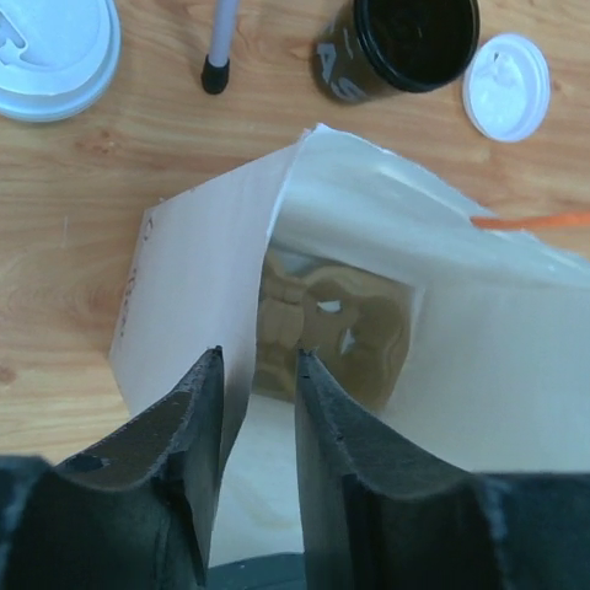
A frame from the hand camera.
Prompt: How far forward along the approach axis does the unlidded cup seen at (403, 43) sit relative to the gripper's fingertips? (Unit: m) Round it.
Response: 0.29 m.

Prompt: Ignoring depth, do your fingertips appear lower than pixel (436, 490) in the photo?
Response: No.

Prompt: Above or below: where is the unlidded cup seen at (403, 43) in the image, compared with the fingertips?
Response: Above.

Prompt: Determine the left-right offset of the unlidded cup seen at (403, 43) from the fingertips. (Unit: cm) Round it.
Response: Right by 10 cm.

